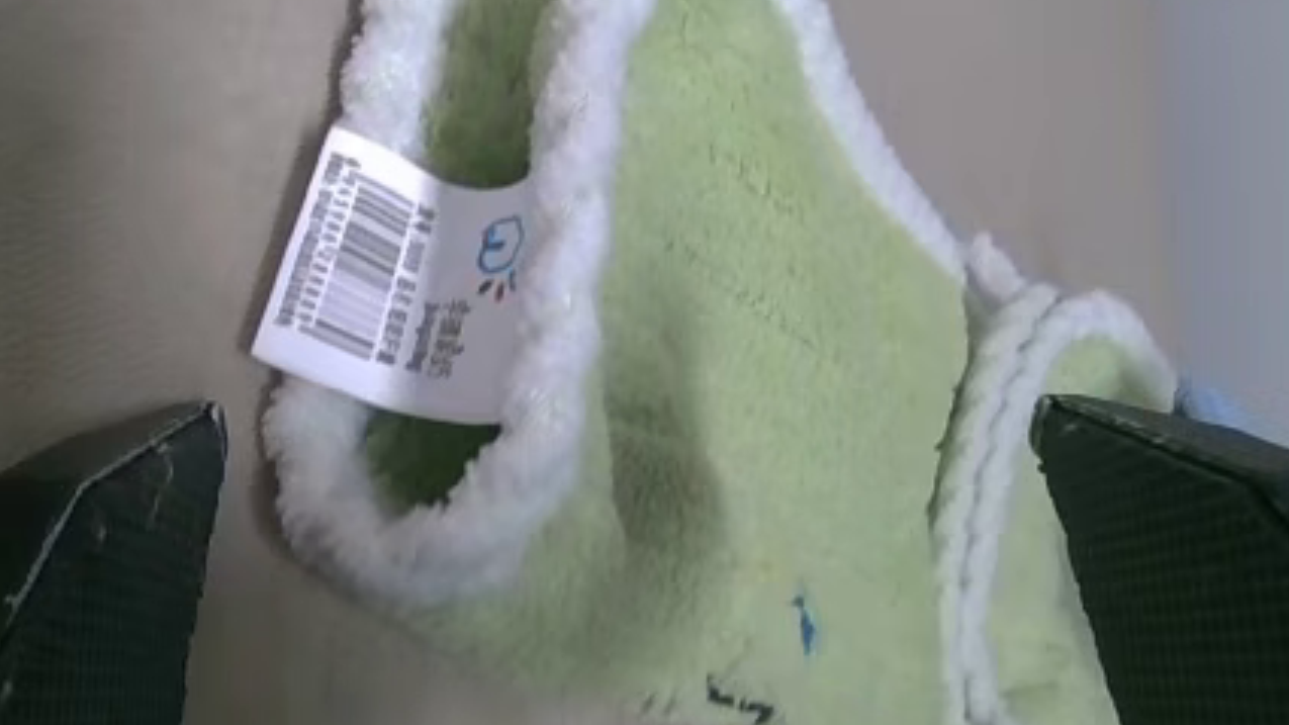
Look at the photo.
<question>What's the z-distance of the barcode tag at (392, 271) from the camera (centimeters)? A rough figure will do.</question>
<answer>The camera is 11 cm from the barcode tag at (392, 271).</answer>
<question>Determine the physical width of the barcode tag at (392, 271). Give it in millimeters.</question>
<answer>Somewhere near 22 mm.</answer>
